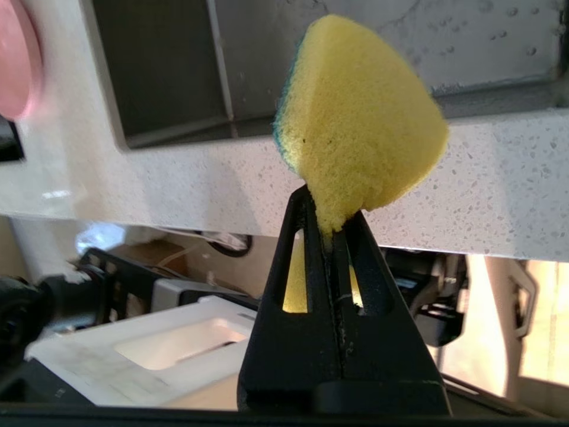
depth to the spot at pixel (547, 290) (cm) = 112
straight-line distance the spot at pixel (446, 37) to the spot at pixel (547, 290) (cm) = 99
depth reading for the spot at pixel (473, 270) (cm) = 97
